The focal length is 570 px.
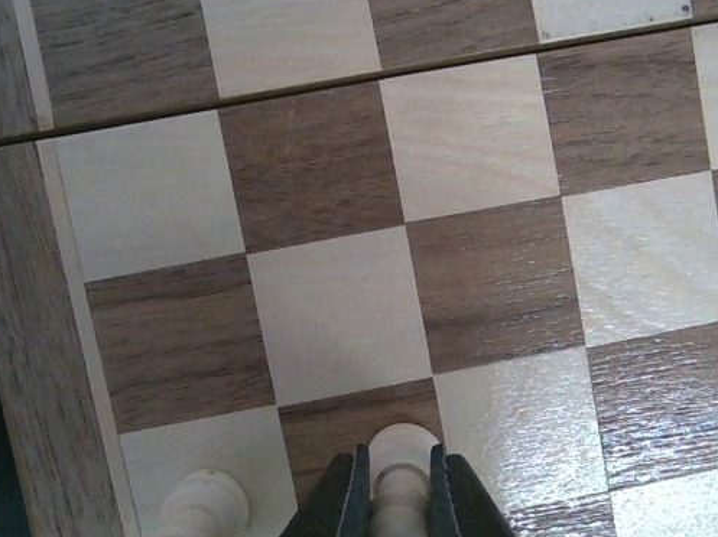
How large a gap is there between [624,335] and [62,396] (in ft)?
0.36

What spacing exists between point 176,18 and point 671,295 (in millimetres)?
108

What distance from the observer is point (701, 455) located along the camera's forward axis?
0.353 feet

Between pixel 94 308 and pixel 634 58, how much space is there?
11.3cm

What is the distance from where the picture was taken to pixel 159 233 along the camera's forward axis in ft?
0.36

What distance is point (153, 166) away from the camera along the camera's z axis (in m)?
0.11

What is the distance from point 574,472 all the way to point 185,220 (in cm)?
9.0

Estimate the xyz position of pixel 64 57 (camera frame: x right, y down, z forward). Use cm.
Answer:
(-5.4, -3.9, 10.9)

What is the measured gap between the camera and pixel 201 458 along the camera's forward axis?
0.360 ft

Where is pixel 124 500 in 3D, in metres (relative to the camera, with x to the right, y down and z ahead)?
(-0.045, 0.045, 0.110)

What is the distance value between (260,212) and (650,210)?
7.5cm

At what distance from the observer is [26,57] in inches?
4.31

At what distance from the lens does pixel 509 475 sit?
0.356ft

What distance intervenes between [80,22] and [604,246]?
10.7 centimetres

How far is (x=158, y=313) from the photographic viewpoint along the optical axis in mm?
109

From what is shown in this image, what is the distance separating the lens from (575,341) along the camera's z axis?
108mm

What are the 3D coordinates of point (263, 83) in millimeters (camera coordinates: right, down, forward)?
(-18, -35, 108)

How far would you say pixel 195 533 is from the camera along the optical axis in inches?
3.59
